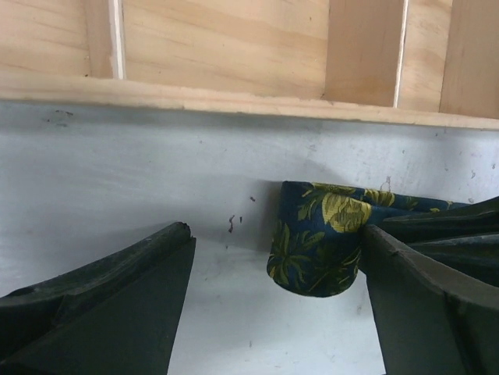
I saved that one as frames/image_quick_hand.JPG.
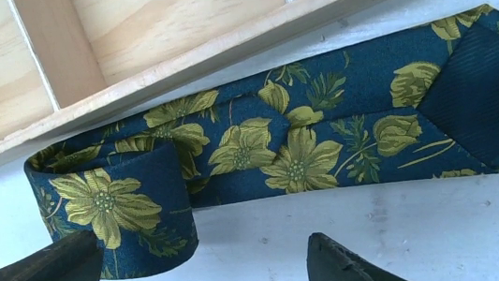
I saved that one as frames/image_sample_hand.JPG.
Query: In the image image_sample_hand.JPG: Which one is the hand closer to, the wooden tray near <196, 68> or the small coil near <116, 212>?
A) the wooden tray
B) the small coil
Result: B
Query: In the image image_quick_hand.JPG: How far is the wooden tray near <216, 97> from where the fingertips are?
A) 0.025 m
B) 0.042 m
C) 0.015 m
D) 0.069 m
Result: D
